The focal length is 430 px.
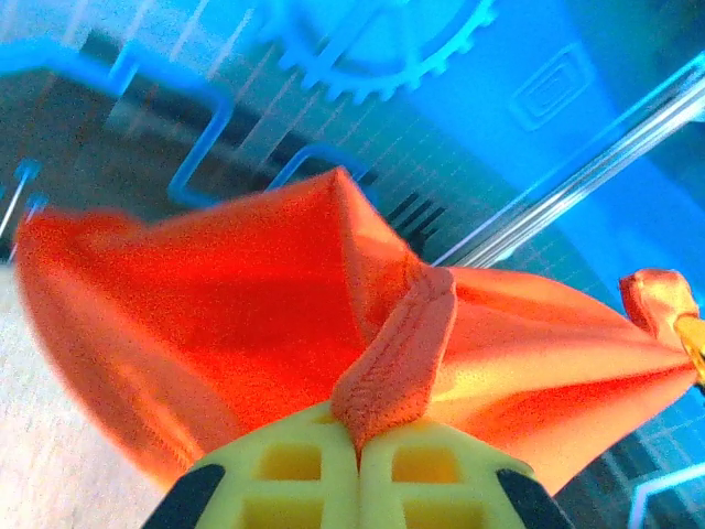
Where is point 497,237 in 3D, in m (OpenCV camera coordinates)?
(0.307, -0.056, 0.909)

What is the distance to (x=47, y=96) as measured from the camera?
37.2cm

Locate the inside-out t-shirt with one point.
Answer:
[220, 320]

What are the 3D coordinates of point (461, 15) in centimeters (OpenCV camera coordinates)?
(11.9, -27.2, 46.7)

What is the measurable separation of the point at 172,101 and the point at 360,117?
0.22 meters

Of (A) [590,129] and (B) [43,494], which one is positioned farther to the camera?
(A) [590,129]

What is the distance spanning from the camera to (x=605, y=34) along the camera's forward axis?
0.57 m

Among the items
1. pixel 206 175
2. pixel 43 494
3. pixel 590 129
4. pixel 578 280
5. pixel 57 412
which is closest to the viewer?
pixel 43 494

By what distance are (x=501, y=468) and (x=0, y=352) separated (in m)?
0.52

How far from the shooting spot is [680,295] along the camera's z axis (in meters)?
0.41

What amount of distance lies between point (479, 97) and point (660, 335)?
1.188ft

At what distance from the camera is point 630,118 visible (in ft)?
2.47

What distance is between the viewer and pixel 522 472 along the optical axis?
61mm

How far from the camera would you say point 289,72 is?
0.45m

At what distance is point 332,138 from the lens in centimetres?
54.0

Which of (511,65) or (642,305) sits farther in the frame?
(511,65)

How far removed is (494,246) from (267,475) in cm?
91.0

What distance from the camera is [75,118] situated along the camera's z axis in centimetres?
39.7
